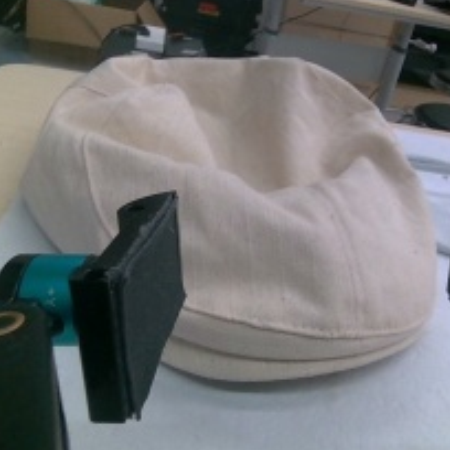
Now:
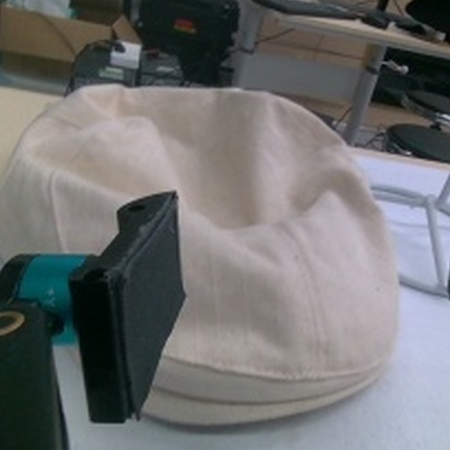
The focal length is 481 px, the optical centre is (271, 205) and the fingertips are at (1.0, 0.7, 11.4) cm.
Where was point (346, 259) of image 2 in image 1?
[382, 221]
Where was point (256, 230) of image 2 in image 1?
[290, 191]
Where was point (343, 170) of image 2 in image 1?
[376, 135]
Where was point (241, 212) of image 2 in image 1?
[272, 179]
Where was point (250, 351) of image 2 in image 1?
[287, 308]
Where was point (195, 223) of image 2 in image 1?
[228, 181]
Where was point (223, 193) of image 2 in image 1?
[253, 161]
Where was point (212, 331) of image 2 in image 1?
[248, 288]
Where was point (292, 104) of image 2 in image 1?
[323, 70]
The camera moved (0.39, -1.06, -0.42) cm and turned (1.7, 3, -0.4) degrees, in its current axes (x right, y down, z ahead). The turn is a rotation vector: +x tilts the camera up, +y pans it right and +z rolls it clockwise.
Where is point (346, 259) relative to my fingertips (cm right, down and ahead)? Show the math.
Match in image 1: (382, 221)
Lens distortion: small
With the camera's turn undone = (382, 221) rotated by (-1.7, -3, 0.4) degrees = (356, 236)
Shift in y = 236 - 259 = -23 px
Pixels from centre = 236 - 205 = 31 px
Depth = (focal length · move down - pixels from centre · move ahead) / shift = (481 · (-1.06) - 31 · (-0.42)) / (-23) = (-509.86 - (-13.02)) / (-23) = -496.84 / (-23) = 21.6 cm
Right of the camera = (x - centre x) · depth / focal length = (346 - 271) · 21.6 / 481 = 3.4 cm
Down from the camera = (y - centre y) · depth / focal length = (259 - 205) · 21.6 / 481 = 2.4 cm
From the fingertips = (right, down, depth) - fingertips = (3.4, 2.4, 21.6) - (1.0, 0.7, 11.4) = (2.4, 1.7, 10.2) cm
Between the fingers? no
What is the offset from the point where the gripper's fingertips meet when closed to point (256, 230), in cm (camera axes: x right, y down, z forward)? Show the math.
Match in image 1: (290, 191)
Lens distortion: small
With the camera's turn undone = (290, 191) rotated by (-1.7, -3, 0.4) degrees = (265, 205)
Shift in y = 205 - 230 = -25 px
Pixels from centre = 205 - 205 = 0 px
Depth = (focal length · move down - pixels from centre · move ahead) / shift = (481 · (-1.06) - 0 · (-0.42)) / (-25) = (-509.86 - 0) / (-25) = -509.86 / (-25) = 20.4 cm
Right of the camera = (x - centre x) · depth / focal length = (256 - 271) · 20.4 / 481 = -0.6 cm
Down from the camera = (y - centre y) · depth / focal length = (230 - 205) · 20.4 / 481 = 1.1 cm
From the fingertips = (right, down, depth) - fingertips = (-0.6, 1.1, 20.4) - (1.0, 0.7, 11.4) = (-1.6, 0.4, 9.0) cm
Between the fingers? no
